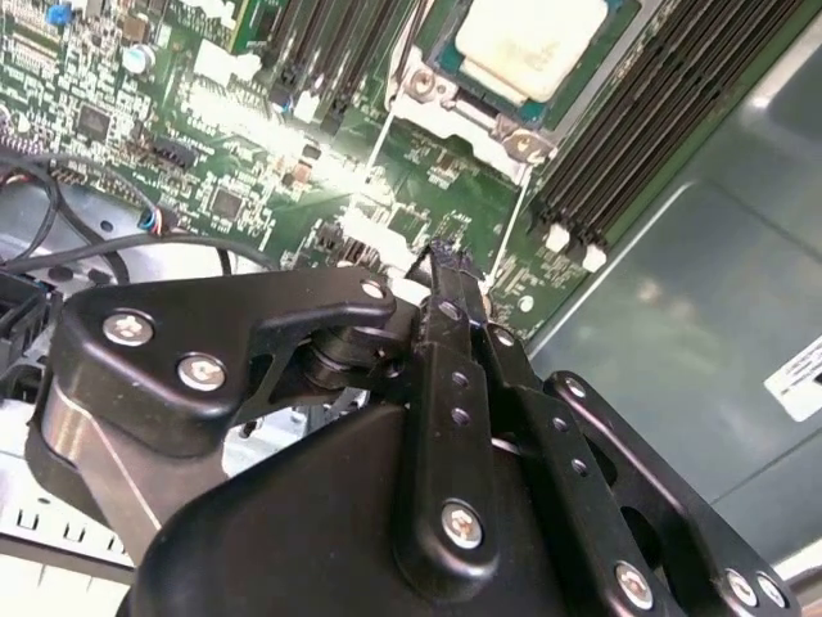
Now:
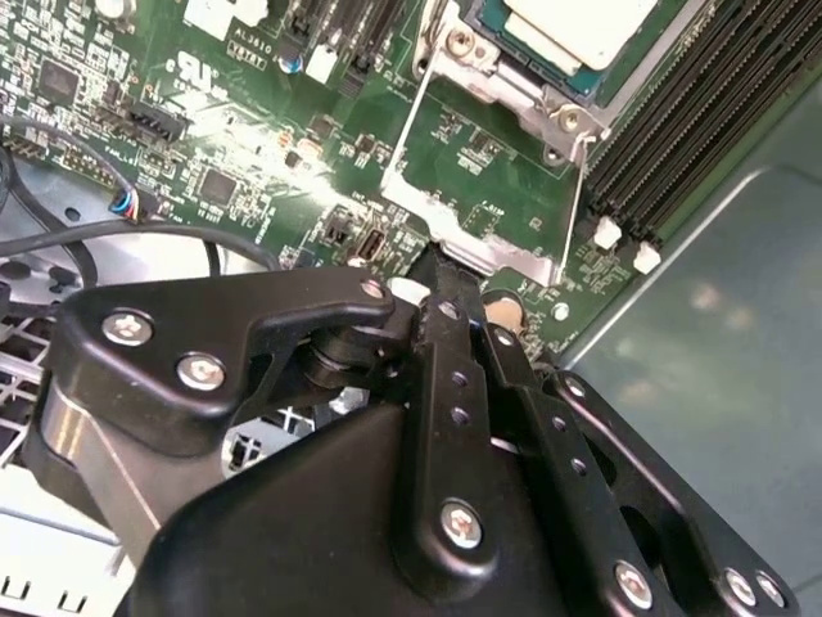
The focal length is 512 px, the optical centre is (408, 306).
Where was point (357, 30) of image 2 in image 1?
[337, 73]
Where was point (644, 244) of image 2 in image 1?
[591, 246]
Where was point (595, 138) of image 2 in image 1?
[544, 157]
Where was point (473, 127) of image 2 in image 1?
[440, 150]
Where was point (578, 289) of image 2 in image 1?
[541, 284]
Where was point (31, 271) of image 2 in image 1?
[73, 274]
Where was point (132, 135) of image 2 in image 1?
[155, 163]
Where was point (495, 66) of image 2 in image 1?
[453, 101]
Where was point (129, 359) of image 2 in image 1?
on the gripper
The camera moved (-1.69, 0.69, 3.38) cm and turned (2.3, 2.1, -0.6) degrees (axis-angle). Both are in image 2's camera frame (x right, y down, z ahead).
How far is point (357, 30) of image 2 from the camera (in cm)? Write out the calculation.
In image 1: (337, 73)
Lens distortion: small
Corrected for the turn = (337, 73) rotated by (-2.3, -2.1, 0.6) degrees = (321, 95)
Shift in y = 95 - 30 = 65 px
Pixels from centre = 95 - 306 = -211 px
Depth = (focal length * move down - pixels from centre * move ahead) / shift = (512 * 0.69 - (-211) * 3.38) / 65 = (353.28 - (-713.18)) / 65 = 1066.46 / 65 = 16.4 cm
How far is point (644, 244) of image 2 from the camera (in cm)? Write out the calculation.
In image 1: (591, 246)
Lens distortion: small
Corrected for the turn = (591, 246) rotated by (-2.3, -2.1, 0.6) degrees = (570, 269)
Shift in x = 570 - 644 = -74 px
Pixels from centre = 570 - 408 = 162 px
Depth = (focal length * move right - pixels from centre * move ahead) / shift = (512 * (-1.69) - 162 * 3.38) / (-74) = (-865.28 - 547.56) / (-74) = -1412.84 / (-74) = 19.1 cm
